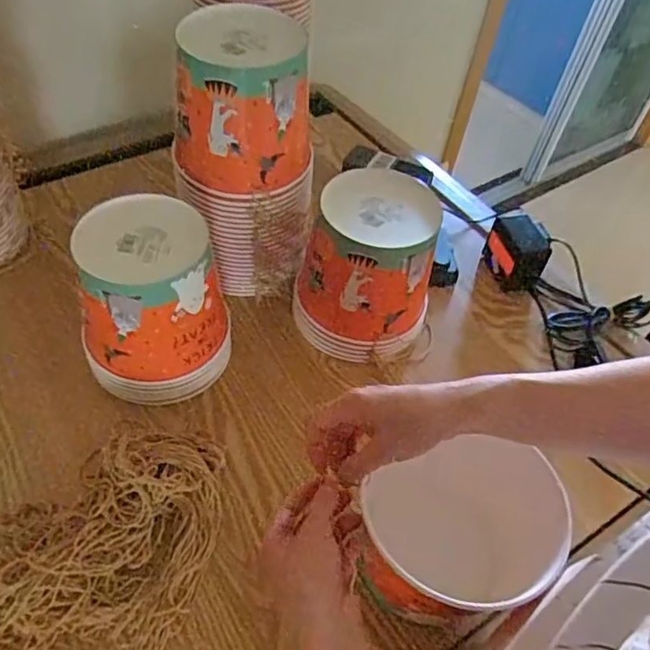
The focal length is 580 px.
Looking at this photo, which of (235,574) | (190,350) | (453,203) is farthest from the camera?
(453,203)

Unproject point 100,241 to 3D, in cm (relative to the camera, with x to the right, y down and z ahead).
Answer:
(-21.9, -8.1, 55.6)

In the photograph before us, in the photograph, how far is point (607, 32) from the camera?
200.2cm

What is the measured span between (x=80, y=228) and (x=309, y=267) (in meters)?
0.242

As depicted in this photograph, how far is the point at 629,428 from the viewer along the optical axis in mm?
412

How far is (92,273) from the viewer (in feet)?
1.703

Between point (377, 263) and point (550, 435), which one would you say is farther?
point (377, 263)

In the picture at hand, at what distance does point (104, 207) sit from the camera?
57.5 centimetres

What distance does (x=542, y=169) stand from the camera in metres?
2.233

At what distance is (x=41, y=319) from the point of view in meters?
0.677

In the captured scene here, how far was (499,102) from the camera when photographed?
2.605 meters

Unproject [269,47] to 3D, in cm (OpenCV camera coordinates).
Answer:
(-5.8, -28.2, 59.7)

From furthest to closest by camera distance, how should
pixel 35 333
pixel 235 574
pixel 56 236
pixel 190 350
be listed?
pixel 56 236 > pixel 35 333 > pixel 190 350 > pixel 235 574

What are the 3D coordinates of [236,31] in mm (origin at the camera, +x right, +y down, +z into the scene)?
(-89, -292, 584)

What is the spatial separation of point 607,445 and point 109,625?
42.4 centimetres

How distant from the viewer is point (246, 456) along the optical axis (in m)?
0.601

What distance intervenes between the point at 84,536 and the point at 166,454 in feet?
0.341

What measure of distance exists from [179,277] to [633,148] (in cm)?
252.7

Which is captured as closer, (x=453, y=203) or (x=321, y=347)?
(x=321, y=347)

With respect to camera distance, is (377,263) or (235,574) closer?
(235,574)

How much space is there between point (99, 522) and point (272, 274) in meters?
0.352

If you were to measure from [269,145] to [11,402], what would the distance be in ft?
1.299

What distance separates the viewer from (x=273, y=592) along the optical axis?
1.691 feet
